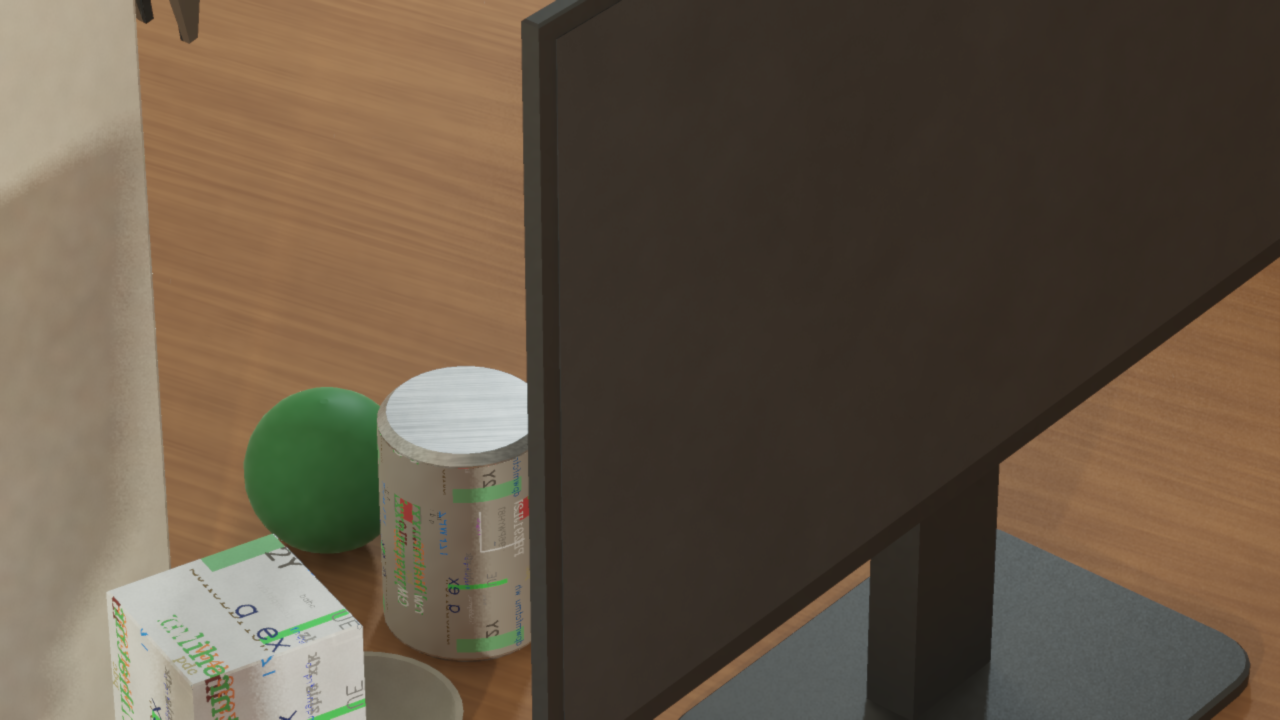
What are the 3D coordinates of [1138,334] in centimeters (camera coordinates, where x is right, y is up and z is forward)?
(21.2, 1.1, 220.2)

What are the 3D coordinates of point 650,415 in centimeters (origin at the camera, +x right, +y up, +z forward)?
(0.4, -2.1, 192.3)

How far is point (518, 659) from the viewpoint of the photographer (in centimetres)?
224.4

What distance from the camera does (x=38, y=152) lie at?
1.97 meters

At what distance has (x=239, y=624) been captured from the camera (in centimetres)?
193.2

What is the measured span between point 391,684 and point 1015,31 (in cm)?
40.4

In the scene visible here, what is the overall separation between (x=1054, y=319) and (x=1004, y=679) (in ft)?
0.56

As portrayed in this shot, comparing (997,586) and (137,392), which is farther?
(997,586)

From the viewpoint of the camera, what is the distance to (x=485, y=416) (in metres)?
2.20

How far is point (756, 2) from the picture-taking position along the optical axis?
1.88 m

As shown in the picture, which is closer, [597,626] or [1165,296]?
[597,626]

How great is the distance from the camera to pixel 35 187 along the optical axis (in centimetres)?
197.8

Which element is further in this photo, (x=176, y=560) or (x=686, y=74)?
(x=176, y=560)

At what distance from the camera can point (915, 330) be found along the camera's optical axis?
2.05m

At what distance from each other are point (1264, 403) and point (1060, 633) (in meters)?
0.22

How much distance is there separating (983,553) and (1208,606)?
14.0 cm

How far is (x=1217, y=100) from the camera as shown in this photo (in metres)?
2.18
